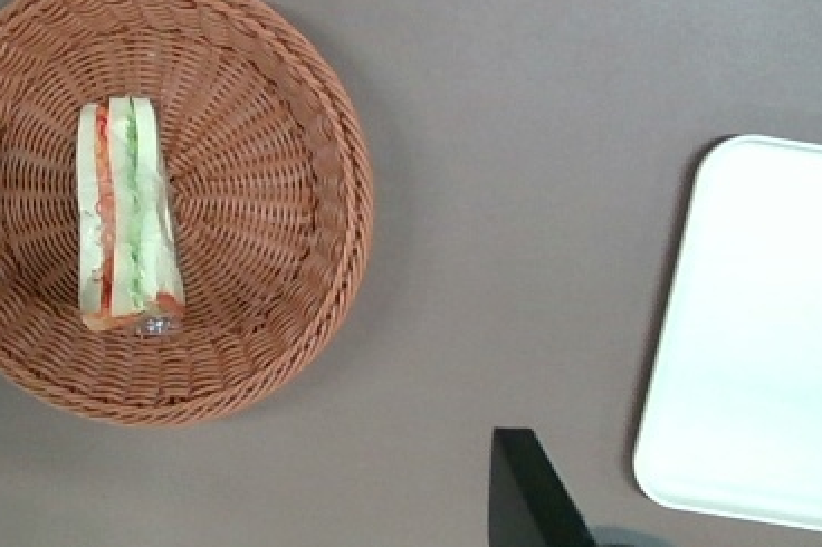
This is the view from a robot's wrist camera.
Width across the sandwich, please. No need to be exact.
Just about 53 mm.
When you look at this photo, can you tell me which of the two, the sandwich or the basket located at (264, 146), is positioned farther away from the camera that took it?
The basket is the farther one.
